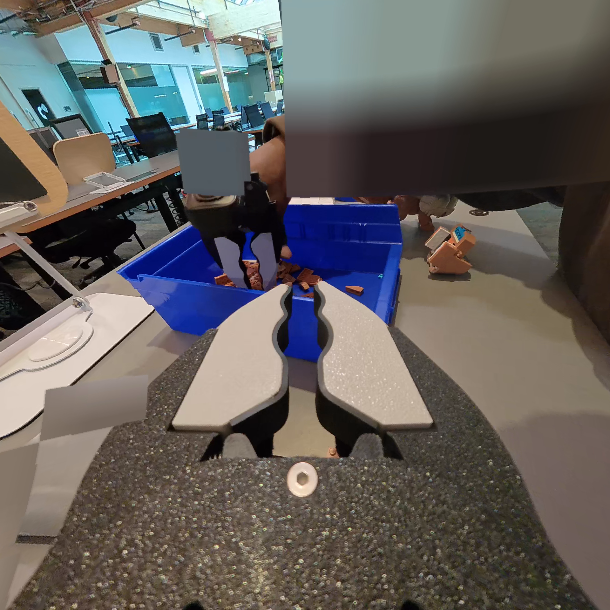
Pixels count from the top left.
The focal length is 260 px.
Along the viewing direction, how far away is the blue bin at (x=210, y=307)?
276mm
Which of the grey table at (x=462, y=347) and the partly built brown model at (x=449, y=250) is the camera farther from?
The partly built brown model
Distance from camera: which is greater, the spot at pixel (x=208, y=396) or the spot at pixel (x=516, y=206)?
The spot at pixel (x=516, y=206)
